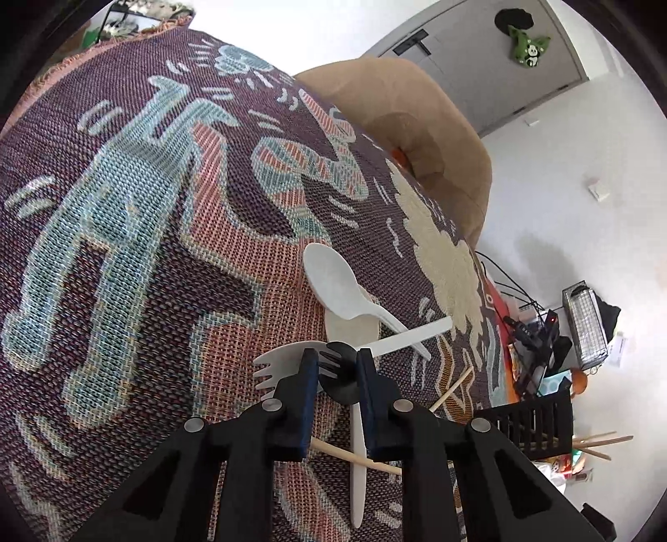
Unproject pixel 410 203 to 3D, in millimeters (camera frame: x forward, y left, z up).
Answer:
(322, -101, 116)

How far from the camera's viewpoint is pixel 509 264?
904 millimetres

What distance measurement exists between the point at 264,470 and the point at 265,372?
0.200ft

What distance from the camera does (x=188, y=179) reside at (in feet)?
0.382

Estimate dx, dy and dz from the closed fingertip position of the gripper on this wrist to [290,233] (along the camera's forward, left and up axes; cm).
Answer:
(2.3, 2.8, 6.9)

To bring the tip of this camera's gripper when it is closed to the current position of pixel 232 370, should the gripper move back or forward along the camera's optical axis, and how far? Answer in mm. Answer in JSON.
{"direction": "back", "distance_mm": 29}

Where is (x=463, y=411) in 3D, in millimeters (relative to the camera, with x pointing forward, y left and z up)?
(231, -138, -131)

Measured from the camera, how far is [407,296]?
0.225 meters

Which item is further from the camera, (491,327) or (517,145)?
(517,145)

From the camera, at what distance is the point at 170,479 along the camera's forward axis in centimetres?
4.4

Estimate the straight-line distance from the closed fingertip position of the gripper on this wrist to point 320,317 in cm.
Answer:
2.7

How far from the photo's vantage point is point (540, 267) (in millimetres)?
782

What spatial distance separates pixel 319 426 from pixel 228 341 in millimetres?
63

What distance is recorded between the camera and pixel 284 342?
12.6 cm

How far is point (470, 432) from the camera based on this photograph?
6.1 cm

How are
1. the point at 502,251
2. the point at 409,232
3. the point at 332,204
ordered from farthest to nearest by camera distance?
1. the point at 502,251
2. the point at 409,232
3. the point at 332,204

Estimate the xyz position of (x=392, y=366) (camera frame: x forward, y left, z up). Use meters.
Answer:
(0.176, -0.041, -0.055)

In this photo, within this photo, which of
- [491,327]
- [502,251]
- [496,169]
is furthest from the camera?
[496,169]

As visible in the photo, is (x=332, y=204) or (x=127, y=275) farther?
(x=332, y=204)

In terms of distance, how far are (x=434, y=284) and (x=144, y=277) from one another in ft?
0.885

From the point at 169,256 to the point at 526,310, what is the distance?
2.704ft

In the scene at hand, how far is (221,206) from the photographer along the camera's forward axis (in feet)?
0.415

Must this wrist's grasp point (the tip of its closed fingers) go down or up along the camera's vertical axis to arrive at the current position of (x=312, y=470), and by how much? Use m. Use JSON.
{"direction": "down", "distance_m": 0.056}

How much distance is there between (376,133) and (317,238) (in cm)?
44.0

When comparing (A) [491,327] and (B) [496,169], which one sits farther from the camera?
(B) [496,169]

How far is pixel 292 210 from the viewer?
0.531 feet

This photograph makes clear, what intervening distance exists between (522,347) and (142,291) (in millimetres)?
707
